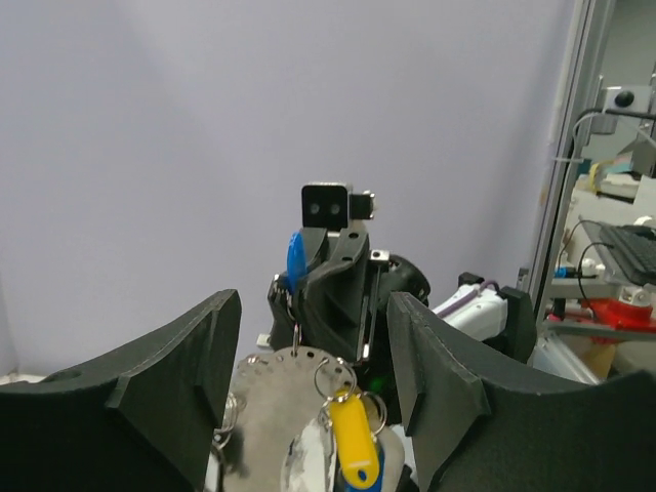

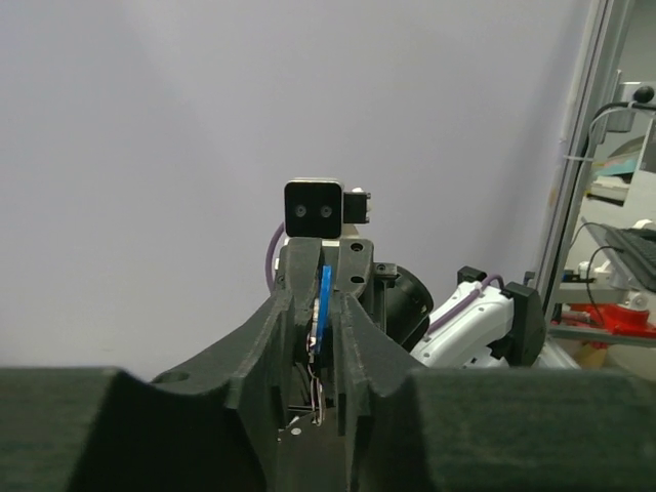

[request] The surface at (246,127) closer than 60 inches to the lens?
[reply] yes
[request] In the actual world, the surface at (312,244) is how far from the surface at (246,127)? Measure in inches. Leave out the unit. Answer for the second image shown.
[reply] 17.6
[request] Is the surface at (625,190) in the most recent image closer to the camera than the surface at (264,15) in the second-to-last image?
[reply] no
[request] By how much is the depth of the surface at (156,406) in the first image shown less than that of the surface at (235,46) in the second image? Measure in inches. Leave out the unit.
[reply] 20.7
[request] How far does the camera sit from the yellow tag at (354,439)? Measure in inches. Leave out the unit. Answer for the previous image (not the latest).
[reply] 8.1
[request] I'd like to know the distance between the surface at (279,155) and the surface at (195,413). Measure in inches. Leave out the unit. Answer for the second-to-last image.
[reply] 24.8
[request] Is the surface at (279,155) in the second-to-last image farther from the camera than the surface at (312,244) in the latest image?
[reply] yes
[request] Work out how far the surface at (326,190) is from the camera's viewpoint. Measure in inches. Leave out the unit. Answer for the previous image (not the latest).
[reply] 13.3
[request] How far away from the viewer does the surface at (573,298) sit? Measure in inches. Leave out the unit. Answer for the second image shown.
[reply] 27.8
